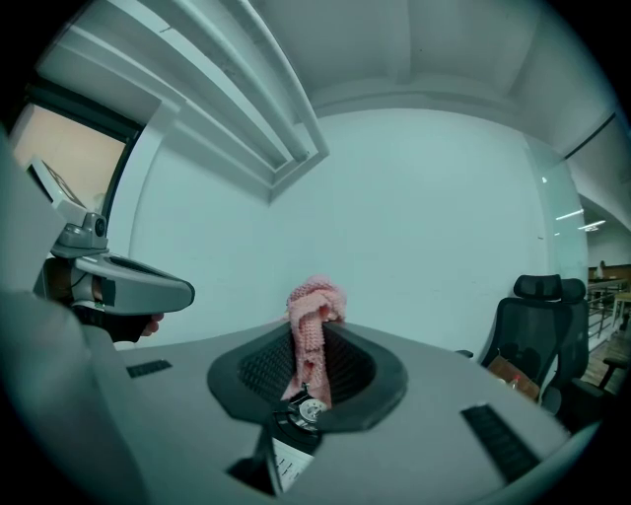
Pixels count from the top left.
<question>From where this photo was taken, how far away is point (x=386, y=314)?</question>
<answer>Point (x=386, y=314) sits about 0.850 meters away.</answer>
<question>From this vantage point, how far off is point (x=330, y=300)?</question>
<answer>Somewhere near 0.098 meters.</answer>
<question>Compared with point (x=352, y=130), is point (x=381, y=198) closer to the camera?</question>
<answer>yes</answer>
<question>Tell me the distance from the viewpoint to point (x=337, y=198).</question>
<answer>Point (x=337, y=198) sits about 1.065 meters away.</answer>
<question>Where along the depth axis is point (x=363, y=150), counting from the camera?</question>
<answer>Its depth is about 1.034 meters.</answer>
